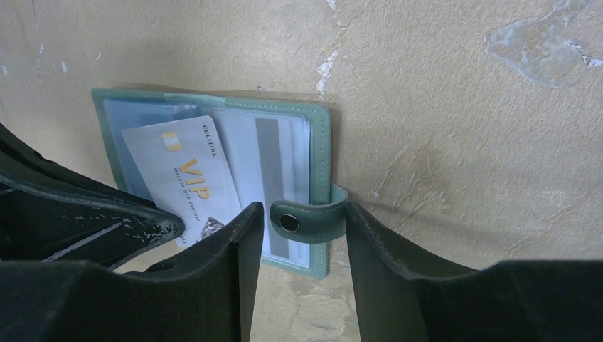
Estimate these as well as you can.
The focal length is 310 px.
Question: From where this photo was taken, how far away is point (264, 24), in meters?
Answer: In camera coordinates, point (264, 24) has a depth of 0.146 meters.

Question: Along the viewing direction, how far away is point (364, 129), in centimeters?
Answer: From the viewpoint of this photo, point (364, 129) is 14.5 centimeters away.

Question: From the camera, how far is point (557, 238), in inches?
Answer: Looking through the camera, point (557, 238) is about 5.1 inches away.

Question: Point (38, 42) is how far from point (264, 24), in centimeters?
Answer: The estimated distance from point (38, 42) to point (264, 24) is 17.7 centimeters.

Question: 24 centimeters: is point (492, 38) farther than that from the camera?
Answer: No

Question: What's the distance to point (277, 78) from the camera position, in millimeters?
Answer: Along the camera's viewing axis, point (277, 78) is 153 millimeters out.

